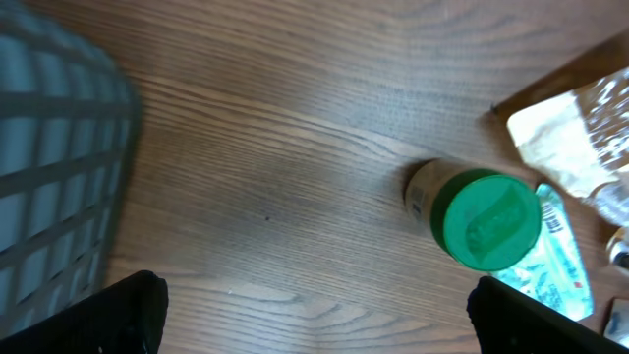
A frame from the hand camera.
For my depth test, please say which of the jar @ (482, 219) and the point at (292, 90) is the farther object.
The point at (292, 90)
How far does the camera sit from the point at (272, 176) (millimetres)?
Approx. 279 millimetres
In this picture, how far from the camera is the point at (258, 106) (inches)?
Approx. 10.6 inches
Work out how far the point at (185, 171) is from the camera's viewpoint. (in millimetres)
Approx. 276 millimetres
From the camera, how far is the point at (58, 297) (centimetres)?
Approx. 19.5 centimetres
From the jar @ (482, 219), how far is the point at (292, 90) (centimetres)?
Approx. 17.3 centimetres
